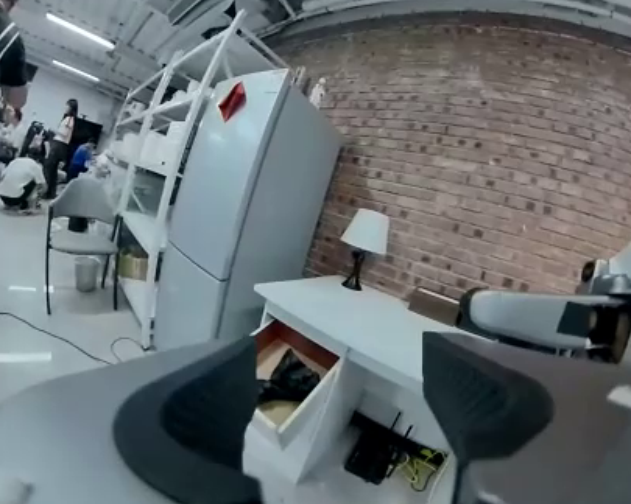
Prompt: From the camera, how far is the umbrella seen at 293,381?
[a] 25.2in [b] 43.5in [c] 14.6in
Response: [a] 25.2in

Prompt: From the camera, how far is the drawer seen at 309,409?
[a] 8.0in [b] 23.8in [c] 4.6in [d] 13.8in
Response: [b] 23.8in

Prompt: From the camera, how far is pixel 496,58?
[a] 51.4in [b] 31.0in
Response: [b] 31.0in

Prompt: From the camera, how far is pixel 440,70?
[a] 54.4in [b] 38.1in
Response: [b] 38.1in

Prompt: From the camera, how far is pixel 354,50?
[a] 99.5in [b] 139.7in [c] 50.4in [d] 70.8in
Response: [c] 50.4in

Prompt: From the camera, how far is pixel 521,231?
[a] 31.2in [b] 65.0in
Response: [a] 31.2in

